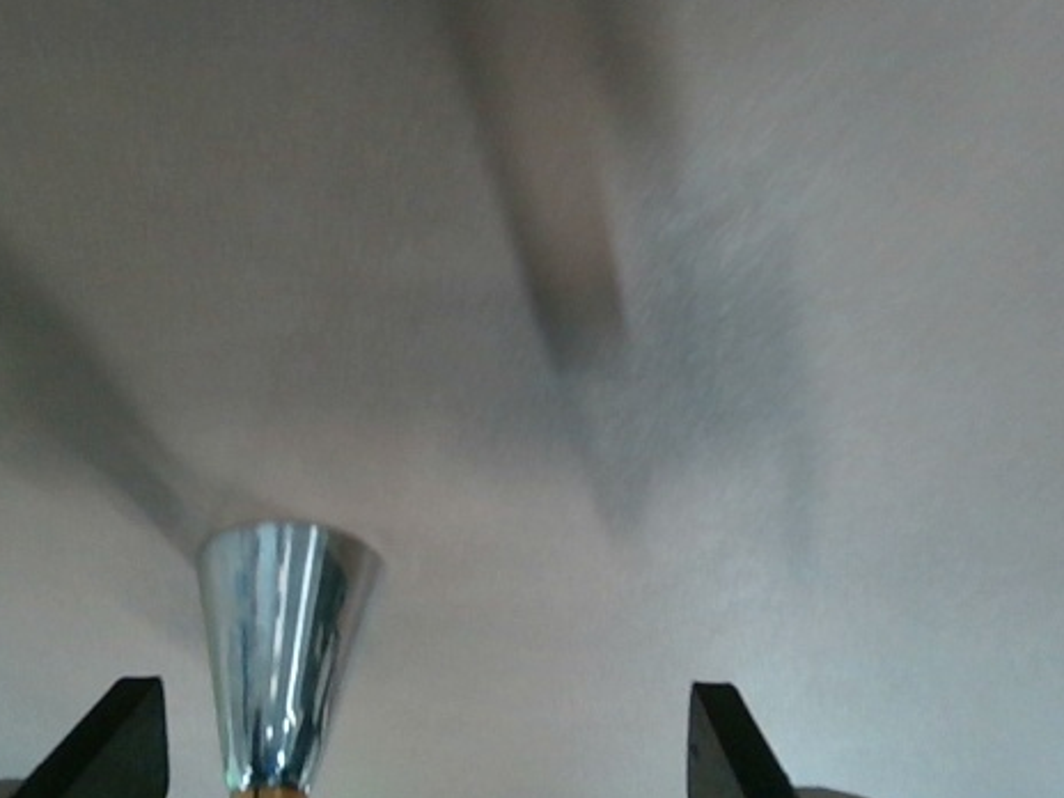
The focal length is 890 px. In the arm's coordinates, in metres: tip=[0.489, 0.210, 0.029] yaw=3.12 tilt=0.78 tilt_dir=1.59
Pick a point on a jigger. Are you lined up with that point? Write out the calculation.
Jigger: pixel (285, 583)
Spot straight below the gripper: (424, 542)
Offset right in the image ≈ -0.029 m
Offset up in the image ≈ -0.002 m
Image right, in the arm's axes = (cos(yaw), sin(yaw)) = (cos(3.12), sin(3.12)) = (-1.000, 0.022)
Image up, in the arm's axes = (-sin(yaw), cos(yaw)) = (-0.022, -1.000)
Move = offset right · image right + offset up · image up = -0.029 · (-1.000, 0.022) + (-0.002) · (-0.022, -1.000) = (0.029, 0.001) m
New position = tip + move = (0.489, 0.210) + (0.029, 0.001) = (0.518, 0.211) m
Distance to move = √(0.029² + 0.001²) = 0.029 m
Lined up (within 0.02 m)? 0.029 ≥ 0.02, so no
